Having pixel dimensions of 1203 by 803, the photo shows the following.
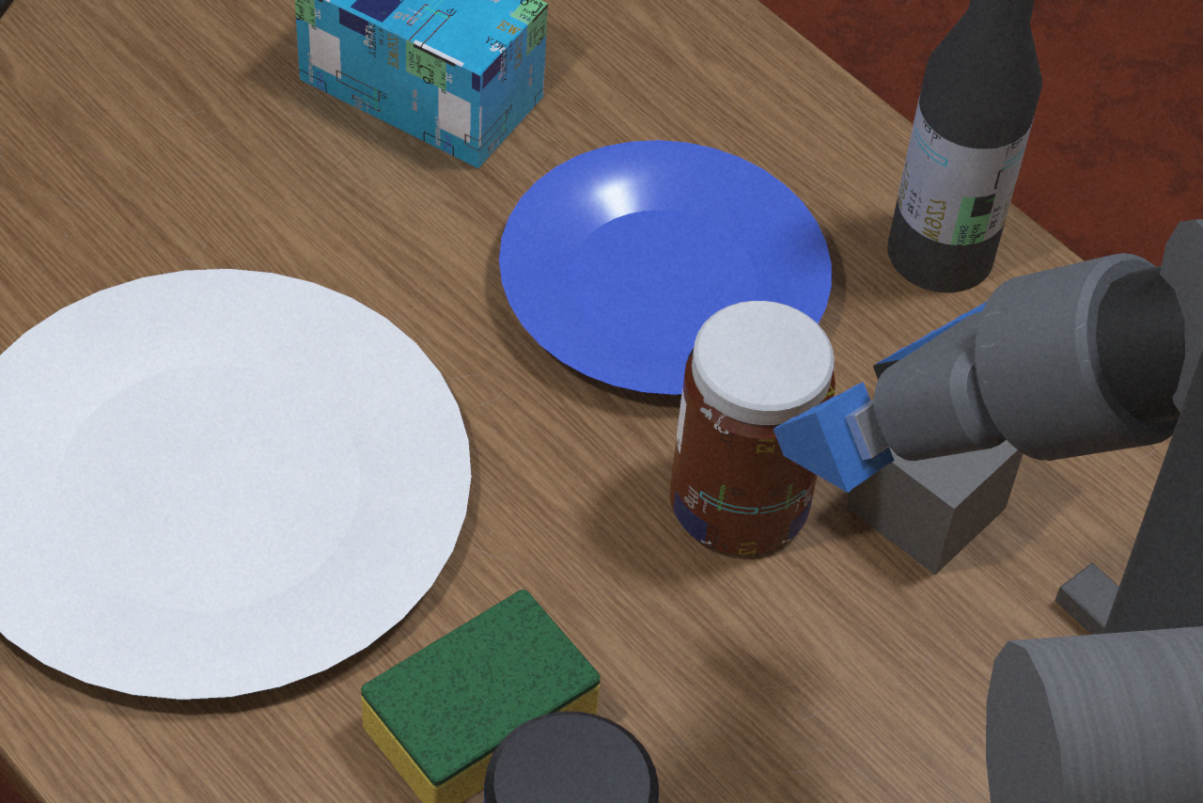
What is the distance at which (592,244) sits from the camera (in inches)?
53.91

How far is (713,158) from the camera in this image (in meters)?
1.40

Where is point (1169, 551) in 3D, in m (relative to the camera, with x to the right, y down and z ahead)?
(0.163, 0.043, 0.711)

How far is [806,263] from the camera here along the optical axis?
4.444 ft

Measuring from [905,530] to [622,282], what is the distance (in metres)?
0.22

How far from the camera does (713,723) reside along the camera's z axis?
3.918ft

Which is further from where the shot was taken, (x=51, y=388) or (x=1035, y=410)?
(x=51, y=388)

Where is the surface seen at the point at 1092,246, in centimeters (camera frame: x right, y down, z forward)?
(48.5, -15.3, 245.5)

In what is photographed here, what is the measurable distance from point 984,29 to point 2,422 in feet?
1.75

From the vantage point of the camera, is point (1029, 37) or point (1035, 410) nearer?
point (1035, 410)

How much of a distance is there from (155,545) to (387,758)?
6.58 inches

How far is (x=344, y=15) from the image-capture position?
137.4cm

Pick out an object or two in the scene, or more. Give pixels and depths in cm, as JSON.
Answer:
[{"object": "jar", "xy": [735, 423], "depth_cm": 117.0}, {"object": "plate", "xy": [220, 482], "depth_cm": 125.9}]

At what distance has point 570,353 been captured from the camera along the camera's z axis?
130.6cm

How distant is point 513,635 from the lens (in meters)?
1.18

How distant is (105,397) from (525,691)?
0.957 ft

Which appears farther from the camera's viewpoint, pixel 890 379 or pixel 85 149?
pixel 85 149

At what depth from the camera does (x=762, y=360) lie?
1.17m
